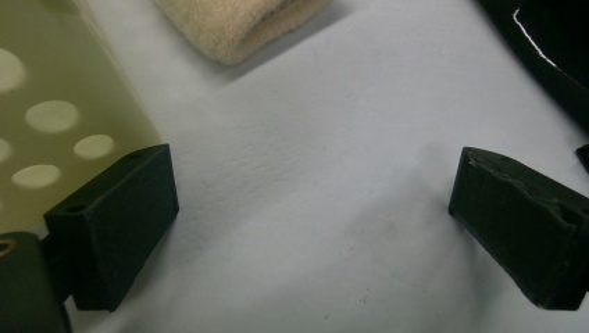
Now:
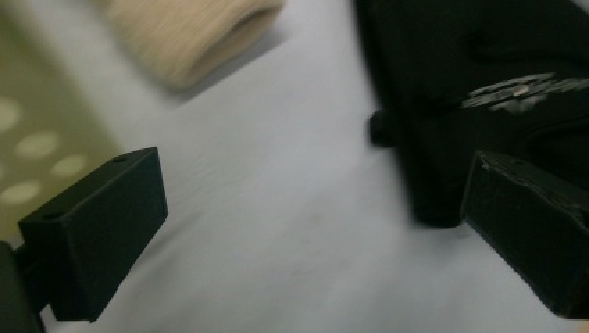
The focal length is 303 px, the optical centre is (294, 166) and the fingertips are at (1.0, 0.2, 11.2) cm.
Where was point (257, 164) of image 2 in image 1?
[317, 156]
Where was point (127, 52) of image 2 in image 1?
[170, 22]
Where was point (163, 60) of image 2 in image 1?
[209, 30]
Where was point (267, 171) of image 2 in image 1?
[329, 165]
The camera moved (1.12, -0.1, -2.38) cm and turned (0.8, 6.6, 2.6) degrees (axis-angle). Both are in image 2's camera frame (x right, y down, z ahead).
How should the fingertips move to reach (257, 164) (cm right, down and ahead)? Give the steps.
Same point in image 1: (317, 156)
Lens distortion: small
Corrected for the turn = (317, 156) rotated by (-0.8, -6.6, -2.6) degrees = (282, 160)
Parallax in x = 282 - 257 = 25 px
Pixels from centre = 282 - 294 = -12 px
Depth = (focal length * move right - pixels from centre * move ahead) / parallax = (303 * 1.12 - (-12) * (-2.38)) / 25 = (339.36 - 28.56) / 25 = 310.8 / 25 = 12.4 cm
Right of the camera = (x - centre x) * depth / focal length = (257 - 294) * 12.4 / 303 = -1.5 cm
Down from the camera = (y - centre y) * depth / focal length = (164 - 166) * 12.4 / 303 = -0.1 cm
From the fingertips = (right, down, depth) - fingertips = (-1.5, -0.1, 12.4) - (1.0, 0.2, 11.2) = (-2.5, -0.3, 1.2) cm
Would the fingertips close on that exact spot? maybe
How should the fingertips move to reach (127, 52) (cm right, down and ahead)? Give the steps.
Same point in image 1: (170, 22)
Lens distortion: small
Corrected for the turn = (170, 22) rotated by (-0.8, -6.6, -2.6) degrees = (121, 26)
Parallax in y = 26 - 52 = -26 px
Pixels from centre = 26 - 166 = -140 px
Depth = (focal length * move down - pixels from centre * move ahead) / parallax = (303 * (-0.1) - (-140) * (-2.38)) / (-26) = (-30.3 - 333.2) / (-26) = -363.5 / (-26) = 14.0 cm
Right of the camera ~ -7.8 cm
Down from the camera ~ -5.4 cm
From the fingertips = (right, down, depth) - fingertips = (-7.8, -5.4, 14.0) - (1.0, 0.2, 11.2) = (-8.8, -5.6, 2.8) cm
Would the fingertips close on that exact spot? no
